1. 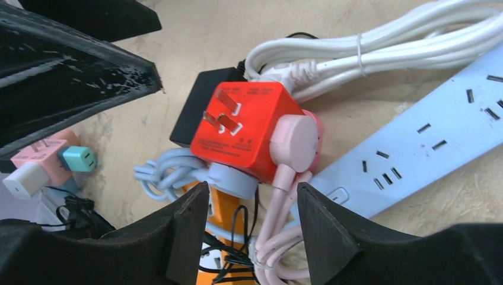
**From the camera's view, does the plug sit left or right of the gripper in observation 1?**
Left.

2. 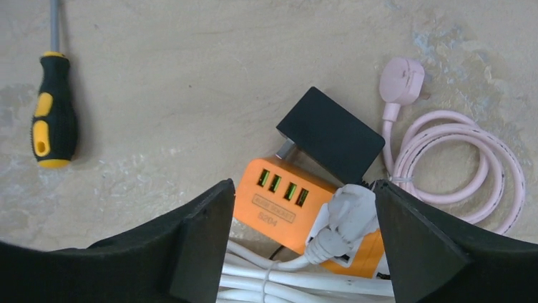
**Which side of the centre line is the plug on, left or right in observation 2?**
Right.

